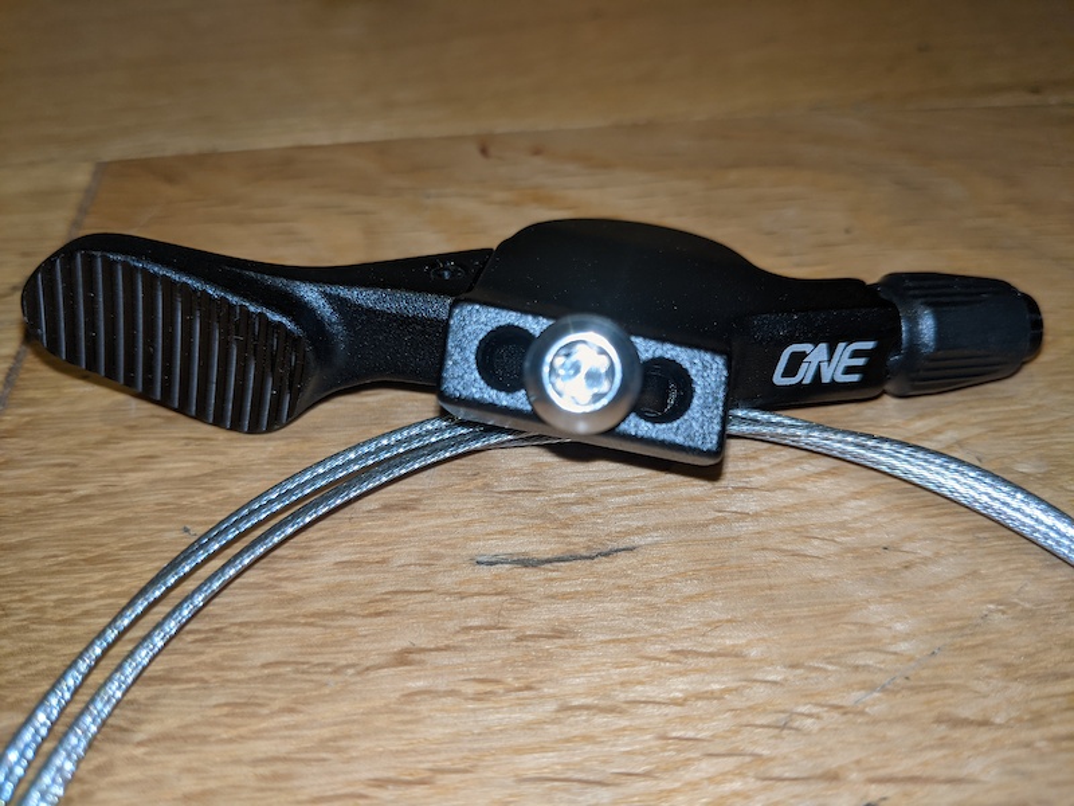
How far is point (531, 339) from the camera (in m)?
0.07
